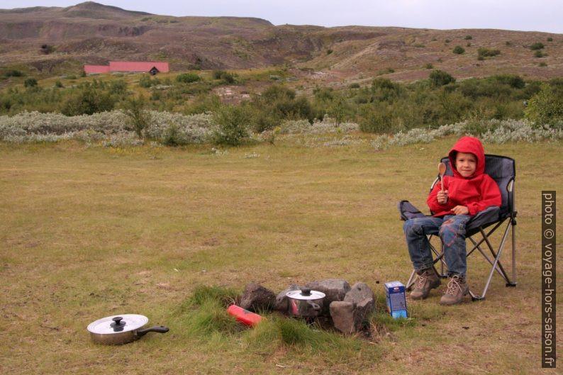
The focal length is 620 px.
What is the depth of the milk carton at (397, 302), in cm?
448.4
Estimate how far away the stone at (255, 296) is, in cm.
453.1
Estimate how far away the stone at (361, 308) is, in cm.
433.6
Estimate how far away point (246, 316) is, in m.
4.285
